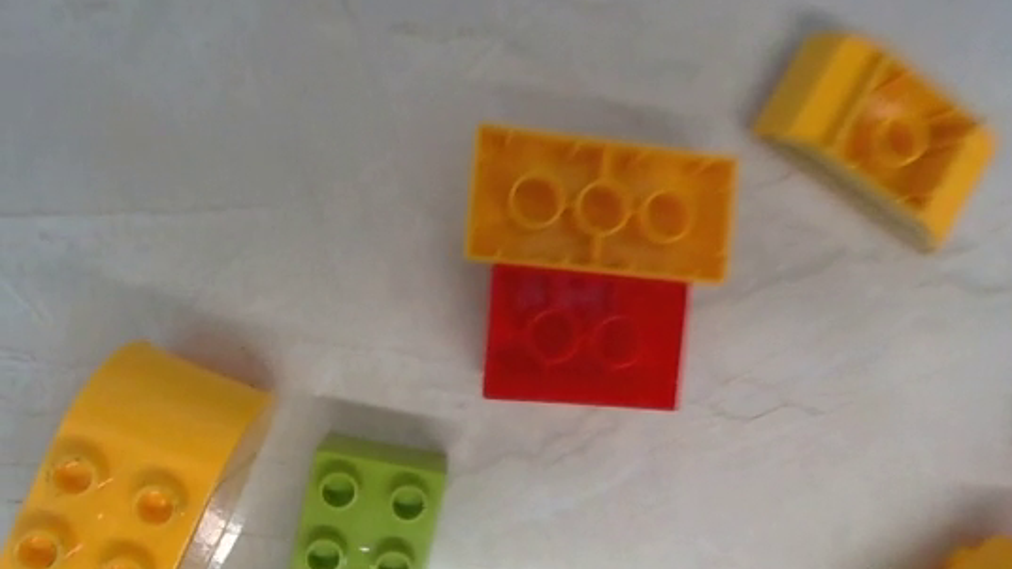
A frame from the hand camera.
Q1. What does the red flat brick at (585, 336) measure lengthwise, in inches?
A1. 1.9 in.

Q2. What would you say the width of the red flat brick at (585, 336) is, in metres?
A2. 0.031 m.

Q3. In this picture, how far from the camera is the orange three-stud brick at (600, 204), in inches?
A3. 7.0 in.

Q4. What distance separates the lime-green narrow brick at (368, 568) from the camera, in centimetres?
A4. 17.5 cm.

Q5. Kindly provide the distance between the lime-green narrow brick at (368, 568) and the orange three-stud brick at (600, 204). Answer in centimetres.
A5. 10.3 cm.

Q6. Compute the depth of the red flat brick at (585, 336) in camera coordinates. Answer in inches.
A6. 7.0 in.

